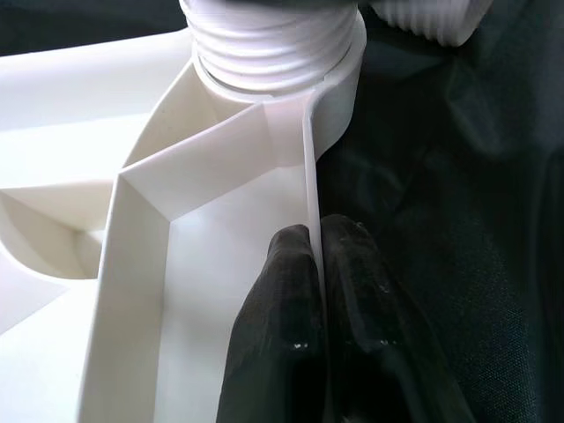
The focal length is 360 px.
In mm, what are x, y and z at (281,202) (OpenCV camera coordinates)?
(-1, -3, 143)

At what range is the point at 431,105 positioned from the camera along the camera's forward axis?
167 mm

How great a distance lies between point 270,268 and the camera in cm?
6.9

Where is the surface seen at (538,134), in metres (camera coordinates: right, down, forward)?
(0.115, -0.034, 0.160)

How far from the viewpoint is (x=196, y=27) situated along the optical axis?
10.3 cm

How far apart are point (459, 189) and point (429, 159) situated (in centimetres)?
1.8

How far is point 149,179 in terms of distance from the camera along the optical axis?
12.8cm

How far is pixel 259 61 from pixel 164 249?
0.266ft

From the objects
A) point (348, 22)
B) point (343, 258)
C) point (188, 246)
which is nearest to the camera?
point (343, 258)

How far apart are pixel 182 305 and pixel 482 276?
0.110m

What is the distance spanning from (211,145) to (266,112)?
2.5cm

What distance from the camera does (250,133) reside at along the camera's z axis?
0.127 m

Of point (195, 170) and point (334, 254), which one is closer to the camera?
point (334, 254)

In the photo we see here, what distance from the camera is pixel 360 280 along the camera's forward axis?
2.46 inches

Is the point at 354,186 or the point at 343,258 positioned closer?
the point at 343,258

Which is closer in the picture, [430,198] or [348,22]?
[348,22]

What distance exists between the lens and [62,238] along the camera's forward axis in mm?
158

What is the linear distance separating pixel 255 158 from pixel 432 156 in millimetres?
77

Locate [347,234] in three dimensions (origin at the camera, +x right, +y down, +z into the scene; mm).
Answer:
(14, 5, 78)

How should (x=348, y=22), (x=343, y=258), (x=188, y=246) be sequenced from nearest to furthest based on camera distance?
(x=343, y=258) < (x=348, y=22) < (x=188, y=246)

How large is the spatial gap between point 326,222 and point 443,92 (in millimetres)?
122

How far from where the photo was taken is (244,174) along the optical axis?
14.6 centimetres

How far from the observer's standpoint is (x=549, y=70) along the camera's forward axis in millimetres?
172
